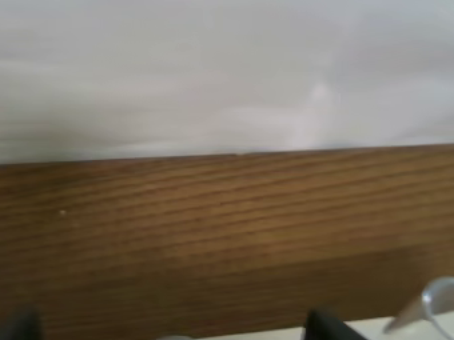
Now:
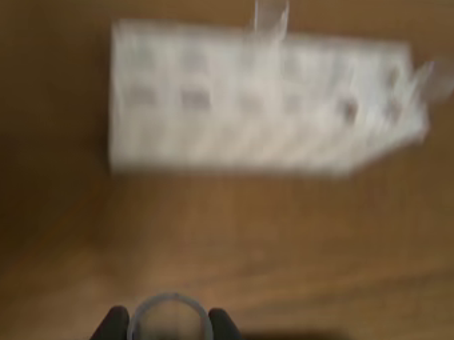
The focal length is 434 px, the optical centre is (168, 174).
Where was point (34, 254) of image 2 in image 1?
out of view
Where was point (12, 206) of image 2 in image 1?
out of view
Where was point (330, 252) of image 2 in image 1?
out of view
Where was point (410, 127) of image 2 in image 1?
out of view
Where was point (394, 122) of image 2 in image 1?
out of view
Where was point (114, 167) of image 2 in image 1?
out of view
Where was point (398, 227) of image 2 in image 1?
out of view
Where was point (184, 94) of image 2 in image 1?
out of view
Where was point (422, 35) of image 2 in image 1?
out of view
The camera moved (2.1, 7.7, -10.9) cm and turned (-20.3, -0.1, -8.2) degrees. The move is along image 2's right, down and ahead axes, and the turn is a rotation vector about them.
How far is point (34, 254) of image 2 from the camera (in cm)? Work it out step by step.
In image 1: out of view, so can't triangulate
Estimated depth ≈ 28.8 cm
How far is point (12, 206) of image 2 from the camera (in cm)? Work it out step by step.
In image 1: out of view, so can't triangulate
Estimated depth ≈ 29.5 cm
